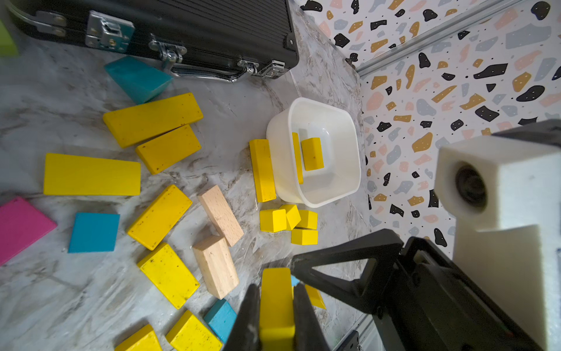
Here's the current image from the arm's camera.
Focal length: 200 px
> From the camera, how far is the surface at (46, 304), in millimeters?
150 millimeters
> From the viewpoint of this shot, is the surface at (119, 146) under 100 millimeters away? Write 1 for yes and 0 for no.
0
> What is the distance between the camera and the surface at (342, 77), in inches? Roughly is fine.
23 inches
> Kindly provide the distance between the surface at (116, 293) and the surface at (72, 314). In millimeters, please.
29 millimeters
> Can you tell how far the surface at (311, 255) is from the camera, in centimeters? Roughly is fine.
14 centimeters
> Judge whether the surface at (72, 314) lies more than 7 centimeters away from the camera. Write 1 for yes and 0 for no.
1
